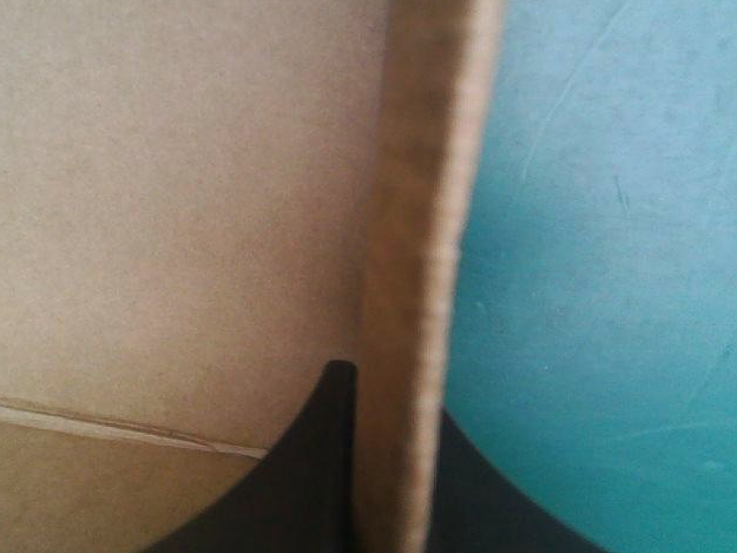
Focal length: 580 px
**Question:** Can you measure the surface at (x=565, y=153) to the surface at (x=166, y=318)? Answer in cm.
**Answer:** 12.0cm

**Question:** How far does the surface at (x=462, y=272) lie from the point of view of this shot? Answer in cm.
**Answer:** 16.6cm

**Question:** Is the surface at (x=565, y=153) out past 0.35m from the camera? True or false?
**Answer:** false

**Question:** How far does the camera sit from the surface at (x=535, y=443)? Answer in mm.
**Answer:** 179mm

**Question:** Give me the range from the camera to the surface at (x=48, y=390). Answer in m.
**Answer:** 0.177m

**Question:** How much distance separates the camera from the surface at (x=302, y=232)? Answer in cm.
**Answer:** 15.8cm

